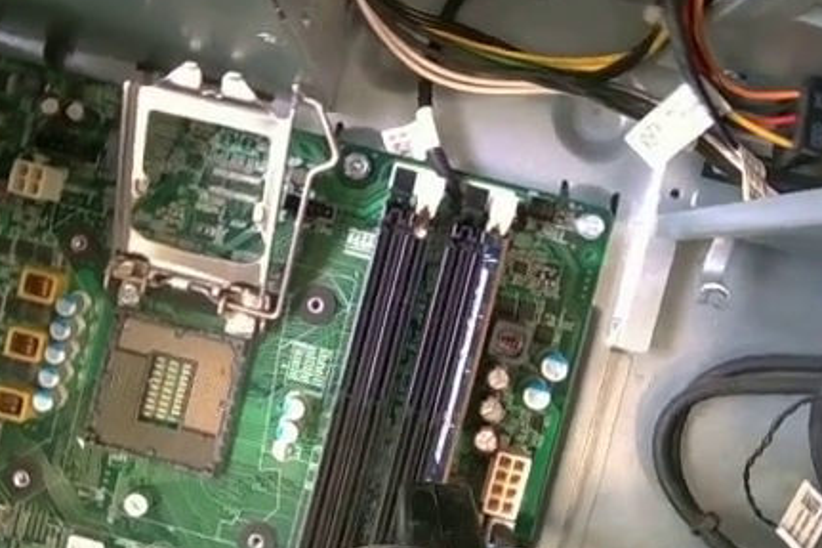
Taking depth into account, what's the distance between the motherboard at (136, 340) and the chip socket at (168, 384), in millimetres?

About 16 mm

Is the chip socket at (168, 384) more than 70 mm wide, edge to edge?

No

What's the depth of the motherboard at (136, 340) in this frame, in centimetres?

About 22.6 cm

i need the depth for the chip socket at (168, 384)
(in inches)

About 9.0 in

